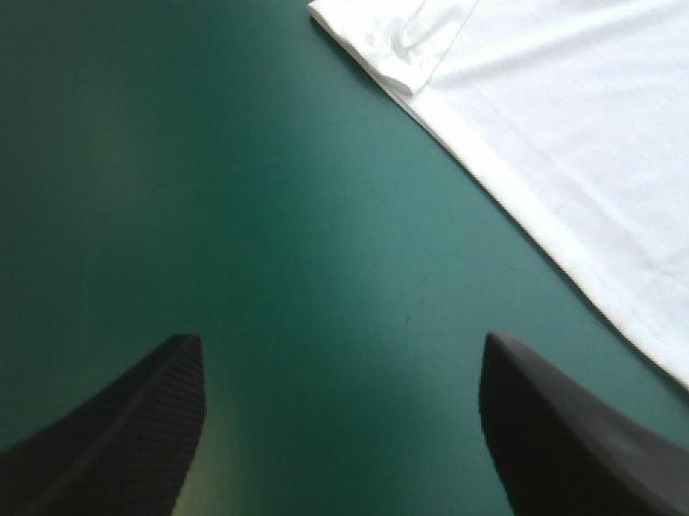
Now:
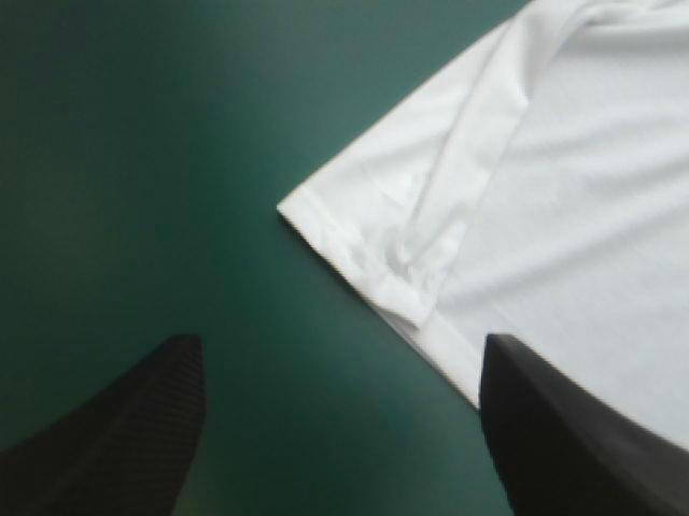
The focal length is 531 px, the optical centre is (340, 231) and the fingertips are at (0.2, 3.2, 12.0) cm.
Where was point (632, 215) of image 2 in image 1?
[595, 22]
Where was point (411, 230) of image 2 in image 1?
[414, 22]
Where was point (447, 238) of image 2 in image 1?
[442, 32]
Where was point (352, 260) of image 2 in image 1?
[365, 40]
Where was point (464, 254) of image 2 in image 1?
[455, 47]
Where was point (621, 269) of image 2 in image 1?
[580, 62]
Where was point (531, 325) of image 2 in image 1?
[503, 100]
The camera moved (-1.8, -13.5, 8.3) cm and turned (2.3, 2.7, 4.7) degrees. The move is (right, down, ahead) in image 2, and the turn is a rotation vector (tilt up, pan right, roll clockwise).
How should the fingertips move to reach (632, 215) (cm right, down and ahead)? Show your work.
In image 1: (595, 22)
Lens distortion: small
Corrected for the turn = (595, 22) rotated by (-2.3, -2.7, -4.7) degrees = (545, 32)
Disparity in y = 32 − 215 = -183 px
Pixels from centre = 32 − 231 = -199 px
Depth = (focal length × move down − pixels from centre × move ahead) ÷ disparity = (531 × (-13.5) − (-199) × 8.3) ÷ (-183) = (-7168.5 − (-1651.7)) ÷ (-183) = -5516.8 ÷ (-183) = 30.1 cm
Right of the camera ≈ 16.3 cm
Down from the camera ≈ -0.9 cm
Offset = (right, down, depth) − fingertips = (16.3, -0.9, 30.1) − (0.2, 3.2, 12.0) = (16.1, -4.1, 18.1) cm
Would the fingertips close on that exact spot? no
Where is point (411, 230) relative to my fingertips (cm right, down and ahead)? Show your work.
In image 1: (414, 22)
Lens distortion: small
Corrected for the turn = (414, 22) rotated by (-2.3, -2.7, -4.7) degrees = (372, 43)
Disparity in y = 43 − 230 = -187 px
Pixels from centre = 43 − 231 = -188 px
Depth = (focal length × move down − pixels from centre × move ahead) ÷ disparity = (531 × (-13.5) − (-188) × 8.3) ÷ (-187) = (-7168.5 − (-1560.4)) ÷ (-187) = -5608.1 ÷ (-187) = 30.0 cm
Right of the camera = (x − centre x) × depth ÷ focal length = (411 − 340) × 30.0 ÷ 531 = 4.0 cm
Down from the camera = (y − centre y) × depth ÷ focal length = (230 − 231) × 30.0 ÷ 531 = -0.1 cm
Offset = (right, down, depth) − fingertips = (4.0, -0.1, 30.0) − (0.2, 3.2, 12.0) = (3.8, -3.3, 18.0) cm
Would the fingertips close on that exact spot? no
